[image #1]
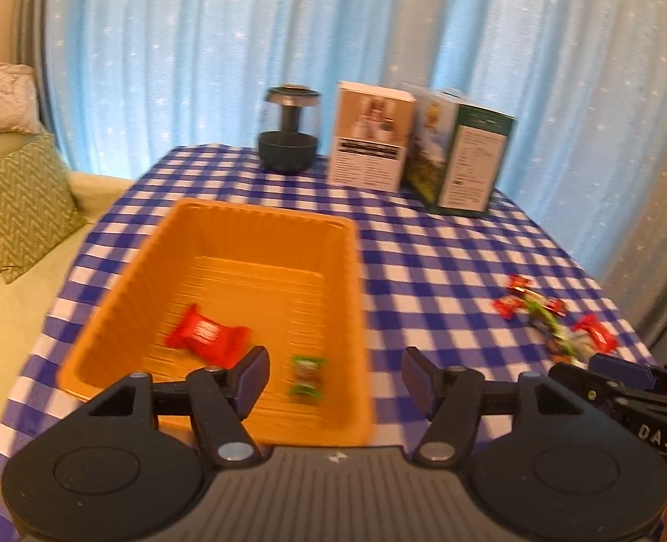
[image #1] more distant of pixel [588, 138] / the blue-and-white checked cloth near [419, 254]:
pixel [588, 138]
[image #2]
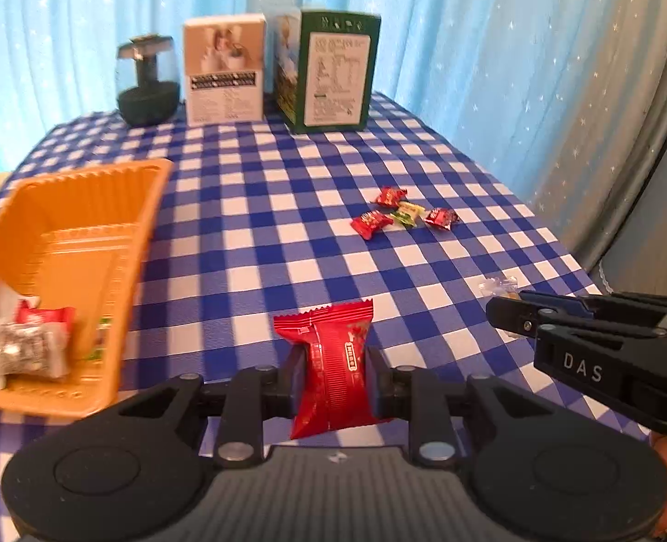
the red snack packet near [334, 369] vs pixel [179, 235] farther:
pixel [179, 235]
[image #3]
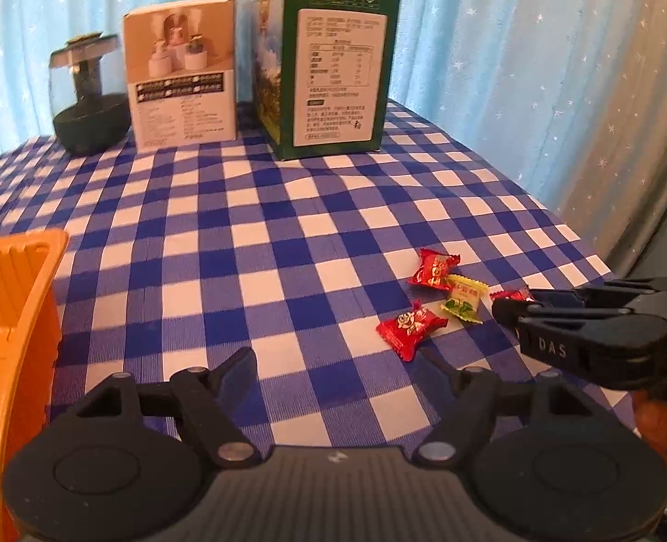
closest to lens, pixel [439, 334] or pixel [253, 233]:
pixel [439, 334]
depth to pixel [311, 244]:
26.5 cm
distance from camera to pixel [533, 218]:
32.8 cm
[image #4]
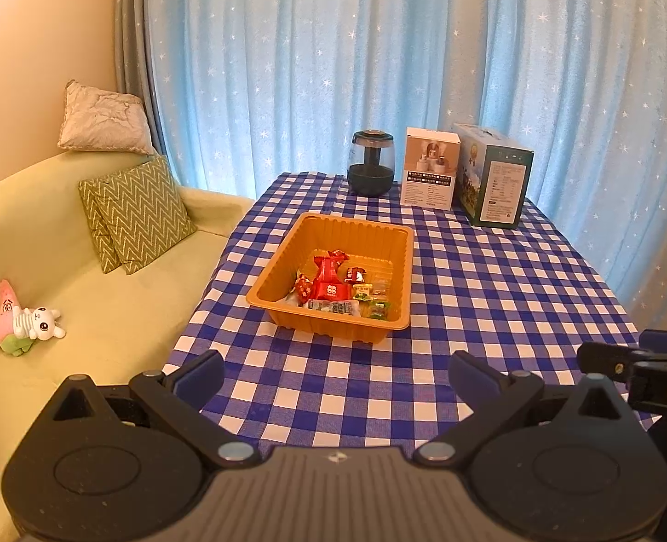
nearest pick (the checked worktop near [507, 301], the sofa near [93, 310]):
the checked worktop
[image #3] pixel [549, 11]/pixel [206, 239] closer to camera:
pixel [206, 239]
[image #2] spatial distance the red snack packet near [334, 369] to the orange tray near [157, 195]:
23.0 cm
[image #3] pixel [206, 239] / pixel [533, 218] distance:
32.9 cm
